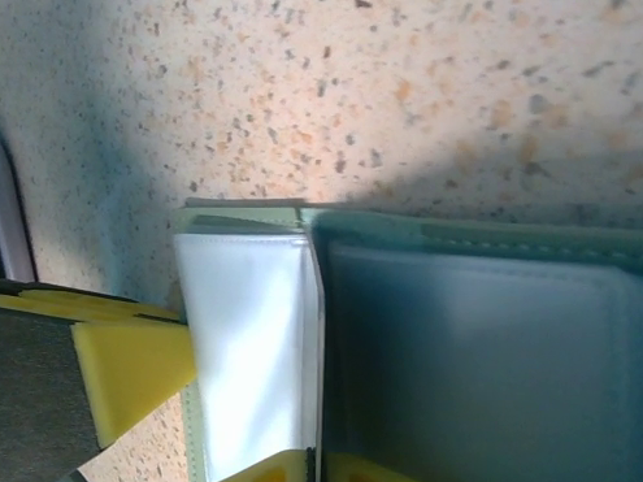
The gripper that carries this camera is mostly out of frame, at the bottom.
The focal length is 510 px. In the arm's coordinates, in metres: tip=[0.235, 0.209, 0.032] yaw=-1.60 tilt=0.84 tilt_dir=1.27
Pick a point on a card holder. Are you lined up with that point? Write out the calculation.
Card holder: at (479, 365)
Spot straight below the gripper: (399, 434)
Offset right in the image ~ 0.017 m
Offset up in the image ~ 0.022 m
Image right, in the arm's axes = (cos(yaw), sin(yaw)) = (cos(-1.60), sin(-1.60)) = (-0.029, -1.000)
Image up, in the arm's axes = (-sin(yaw), cos(yaw)) = (1.000, -0.029)
Move = offset right * image right + offset up * image up = 0.017 * (-0.029, -1.000) + 0.022 * (1.000, -0.029) = (0.022, -0.018) m
Target = tip + move = (0.235, 0.209) + (0.022, -0.018) = (0.257, 0.191) m
Distance to move = sqrt(0.022**2 + (-0.018)**2) = 0.028 m
Lined up (within 0.02 m)? 0.028 >= 0.02, so no
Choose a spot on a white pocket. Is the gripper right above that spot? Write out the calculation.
White pocket: at (239, 351)
Spot straight below the gripper: (399, 434)
Offset right in the image ~ -0.053 m
Offset up in the image ~ 0.005 m
Image right, in the arm's axes = (cos(yaw), sin(yaw)) = (cos(-1.60), sin(-1.60)) = (-0.029, -1.000)
Image up, in the arm's axes = (-sin(yaw), cos(yaw)) = (1.000, -0.029)
Move = offset right * image right + offset up * image up = -0.053 * (-0.029, -1.000) + 0.005 * (1.000, -0.029) = (0.007, 0.053) m
Target = tip + move = (0.235, 0.209) + (0.007, 0.053) = (0.242, 0.262) m
Distance to move = sqrt(0.007**2 + 0.053**2) = 0.053 m
Lined up (within 0.02 m)? 0.053 >= 0.02, so no
